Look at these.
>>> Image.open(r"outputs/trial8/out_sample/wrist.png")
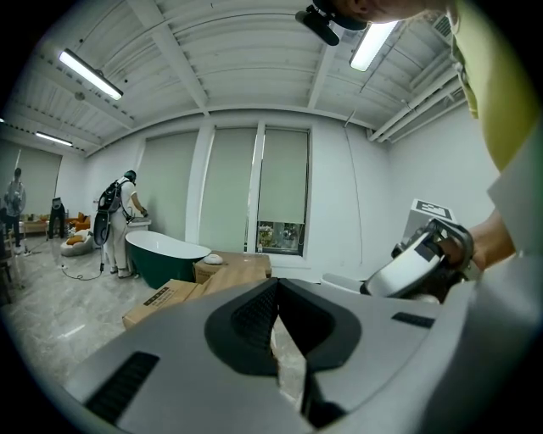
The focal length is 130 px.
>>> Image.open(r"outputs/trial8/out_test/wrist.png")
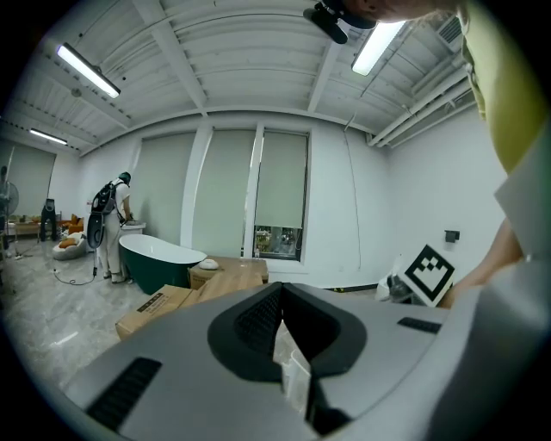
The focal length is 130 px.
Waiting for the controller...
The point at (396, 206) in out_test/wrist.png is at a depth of one hundred eighty-four centimetres.
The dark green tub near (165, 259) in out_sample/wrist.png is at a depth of one hundred twelve centimetres.
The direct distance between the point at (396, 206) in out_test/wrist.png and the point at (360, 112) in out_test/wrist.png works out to one hundred seventy centimetres.
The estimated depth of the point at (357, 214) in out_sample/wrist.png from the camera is one hundred seventy-eight centimetres.
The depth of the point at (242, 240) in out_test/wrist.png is one hundred eighty-three centimetres.
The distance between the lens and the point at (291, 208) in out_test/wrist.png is one hundred ninety-six centimetres.
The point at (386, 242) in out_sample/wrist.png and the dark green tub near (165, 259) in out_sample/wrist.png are three hundred twenty-two centimetres apart.
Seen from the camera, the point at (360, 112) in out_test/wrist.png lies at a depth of one hundred fifty-three centimetres.
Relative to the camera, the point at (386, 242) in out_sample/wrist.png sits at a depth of one hundred seventy-nine centimetres.
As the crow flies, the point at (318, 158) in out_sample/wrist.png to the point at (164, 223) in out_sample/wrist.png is two hundred seventy-eight centimetres.
